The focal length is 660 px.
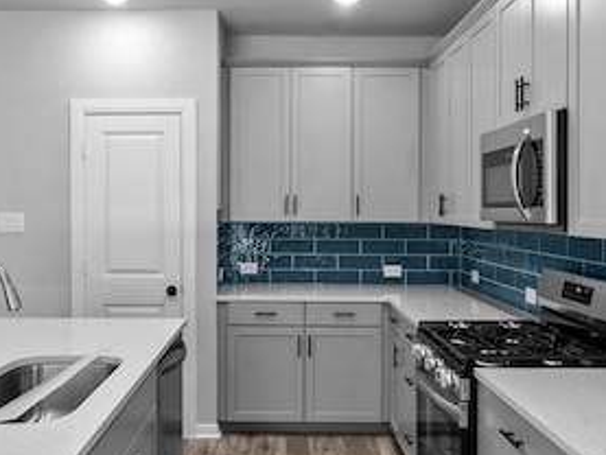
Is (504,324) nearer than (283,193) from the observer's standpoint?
Yes

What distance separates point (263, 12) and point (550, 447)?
300cm

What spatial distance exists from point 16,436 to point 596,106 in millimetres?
1845

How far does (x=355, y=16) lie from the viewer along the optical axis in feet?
13.2

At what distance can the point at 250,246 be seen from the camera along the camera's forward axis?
469 cm

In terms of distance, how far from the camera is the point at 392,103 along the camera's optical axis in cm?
440

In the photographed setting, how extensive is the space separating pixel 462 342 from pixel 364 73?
2365 mm

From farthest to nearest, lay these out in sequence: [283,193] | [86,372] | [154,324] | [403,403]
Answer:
[283,193]
[403,403]
[154,324]
[86,372]

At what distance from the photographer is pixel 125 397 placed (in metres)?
1.81

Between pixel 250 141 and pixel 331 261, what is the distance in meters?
1.06

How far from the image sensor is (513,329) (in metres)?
2.85

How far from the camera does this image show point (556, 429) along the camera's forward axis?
1.63 m

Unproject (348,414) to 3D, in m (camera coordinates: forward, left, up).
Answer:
(4.12, -0.27, -1.14)

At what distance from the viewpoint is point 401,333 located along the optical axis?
144 inches

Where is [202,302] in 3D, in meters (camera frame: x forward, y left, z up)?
(3.97, 0.62, -0.45)

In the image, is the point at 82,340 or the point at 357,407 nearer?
the point at 82,340

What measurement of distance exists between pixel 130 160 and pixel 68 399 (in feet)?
6.48

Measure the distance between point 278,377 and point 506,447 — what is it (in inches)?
87.9

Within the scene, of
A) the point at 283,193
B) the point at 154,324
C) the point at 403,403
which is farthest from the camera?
the point at 283,193

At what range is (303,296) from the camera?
13.5ft

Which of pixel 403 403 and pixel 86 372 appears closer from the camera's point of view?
pixel 86 372

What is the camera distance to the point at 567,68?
2.23 meters

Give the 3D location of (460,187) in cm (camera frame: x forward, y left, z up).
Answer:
(357, -84, 22)
